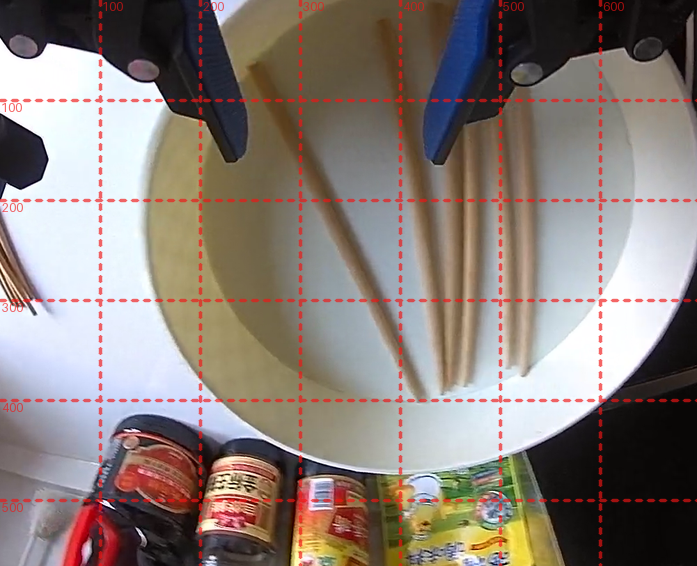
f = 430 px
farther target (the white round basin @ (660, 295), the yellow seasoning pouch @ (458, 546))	the yellow seasoning pouch
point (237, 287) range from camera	10 inches
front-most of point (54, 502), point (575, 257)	point (575, 257)
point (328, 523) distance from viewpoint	11 inches
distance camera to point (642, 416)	13 inches
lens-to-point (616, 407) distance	13 inches
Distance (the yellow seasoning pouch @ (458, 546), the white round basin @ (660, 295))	10 inches
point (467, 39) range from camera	3 inches
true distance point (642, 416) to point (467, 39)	16 inches
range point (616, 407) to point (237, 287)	14 inches
